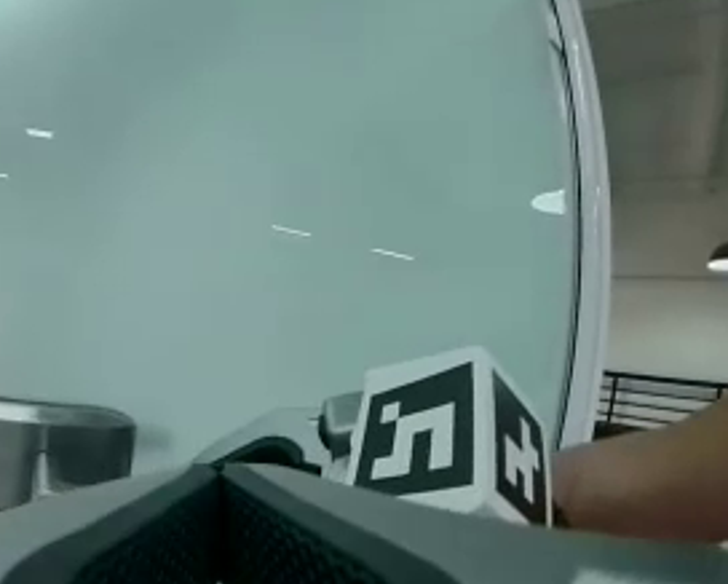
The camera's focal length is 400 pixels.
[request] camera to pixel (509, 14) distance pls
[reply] Around 75.8 centimetres.
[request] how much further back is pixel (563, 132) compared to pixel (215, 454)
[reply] Around 58.2 centimetres.
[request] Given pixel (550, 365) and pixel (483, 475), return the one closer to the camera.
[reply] Pixel (483, 475).
